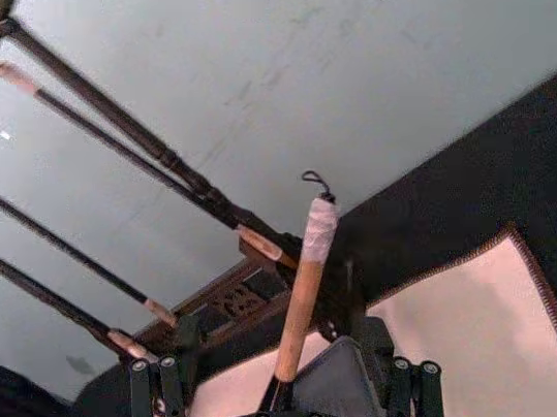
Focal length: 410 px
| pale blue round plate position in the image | Not found. |
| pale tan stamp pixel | Not in this picture. |
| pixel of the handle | [298, 292] |
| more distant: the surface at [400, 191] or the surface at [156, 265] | surface at [156, 265] |
